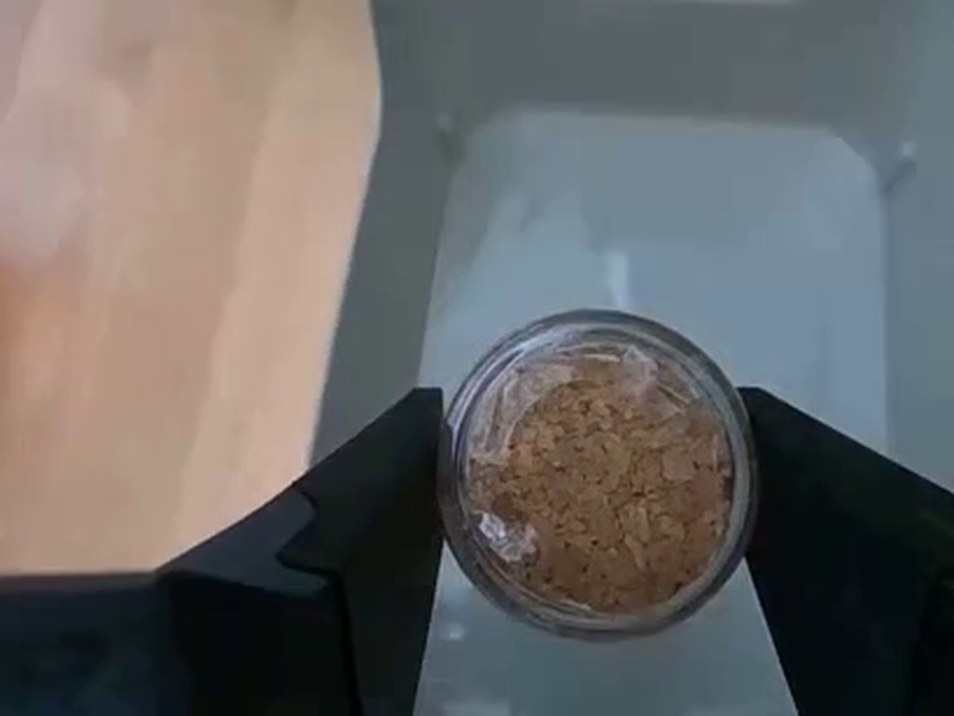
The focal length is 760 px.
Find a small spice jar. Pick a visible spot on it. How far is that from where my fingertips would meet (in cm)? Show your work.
Where the fingertips would meet: at (582, 435), depth ≈ 11.0 cm
Small spice jar: at (595, 462), depth ≈ 8.2 cm
Forward = object depth − fingertip depth = 8.2 − 11.0 = -2.8 cm
Right of the fingertips ≈ -0.1 cm
Down from the fingertips ≈ -0.2 cm
Straight-line distance = √(forward² + right² + down²) = √((-2.8)² + (-0.1)² + (-0.2)²) = 2.8 cm
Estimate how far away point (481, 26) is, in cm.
19.7
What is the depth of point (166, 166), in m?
0.234
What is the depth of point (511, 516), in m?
0.083
